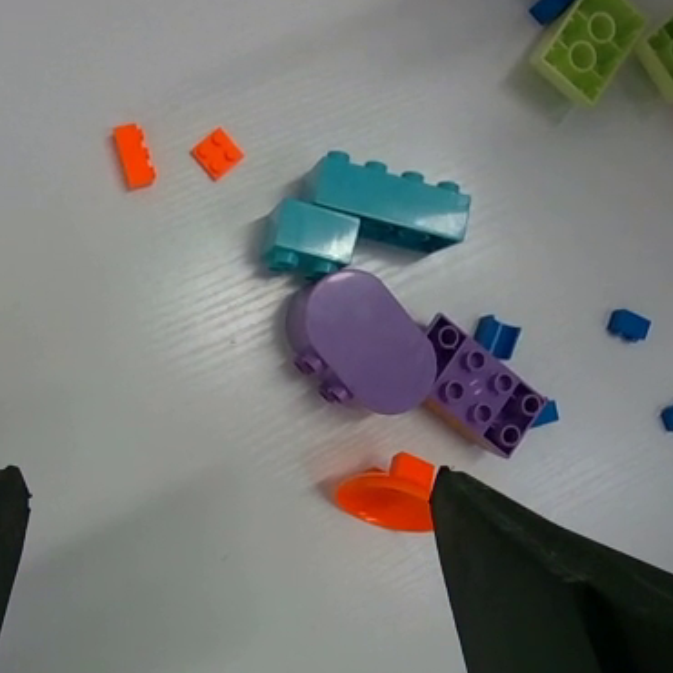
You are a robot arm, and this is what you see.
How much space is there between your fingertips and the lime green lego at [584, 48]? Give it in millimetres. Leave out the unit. 275
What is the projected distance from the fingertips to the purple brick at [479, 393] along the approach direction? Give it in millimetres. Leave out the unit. 113
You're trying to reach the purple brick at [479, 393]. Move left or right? right
